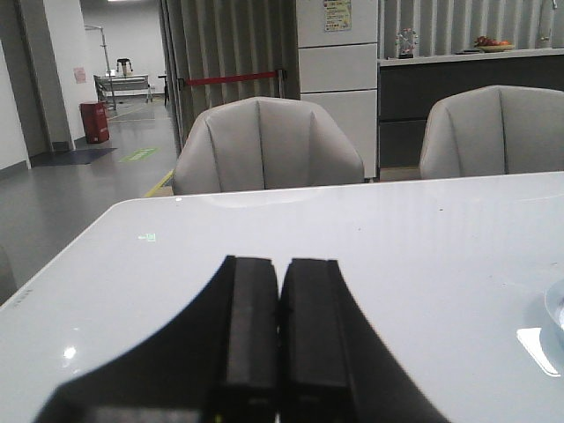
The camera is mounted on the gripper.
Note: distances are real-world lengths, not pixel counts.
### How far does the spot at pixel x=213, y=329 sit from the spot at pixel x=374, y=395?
I get 32mm.

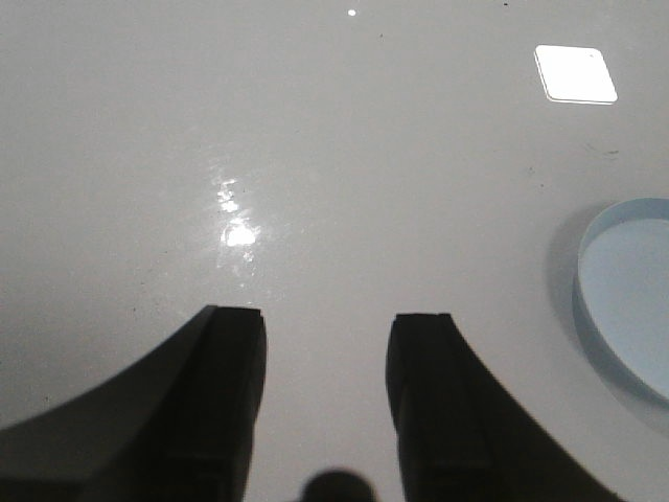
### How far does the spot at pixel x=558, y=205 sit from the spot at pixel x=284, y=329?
I get 268mm.

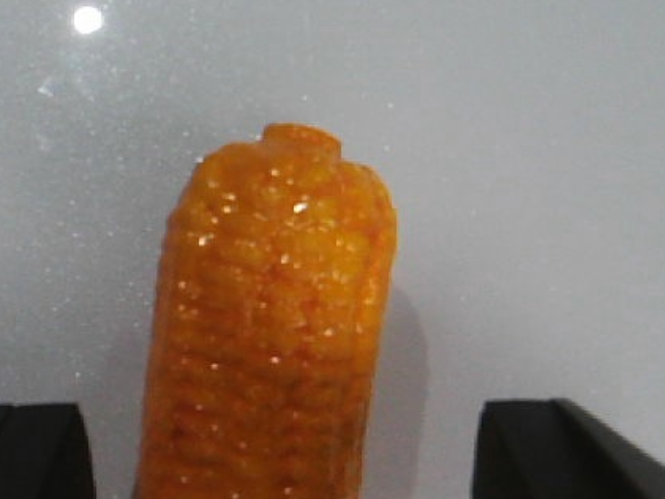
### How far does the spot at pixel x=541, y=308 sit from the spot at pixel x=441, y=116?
I get 50mm.

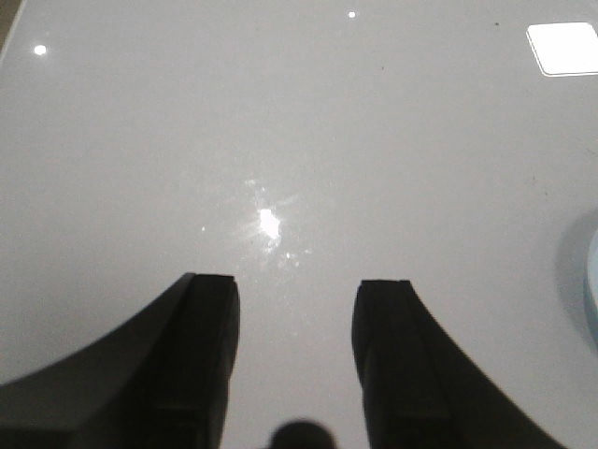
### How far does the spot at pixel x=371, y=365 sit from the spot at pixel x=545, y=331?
I get 353mm.

